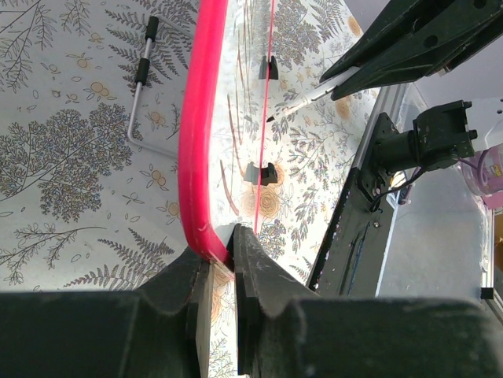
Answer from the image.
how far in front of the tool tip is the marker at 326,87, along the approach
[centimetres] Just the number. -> 15.4
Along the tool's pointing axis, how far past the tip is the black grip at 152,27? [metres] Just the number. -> 0.276
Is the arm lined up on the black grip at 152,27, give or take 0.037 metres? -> Nope
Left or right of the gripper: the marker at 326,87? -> right
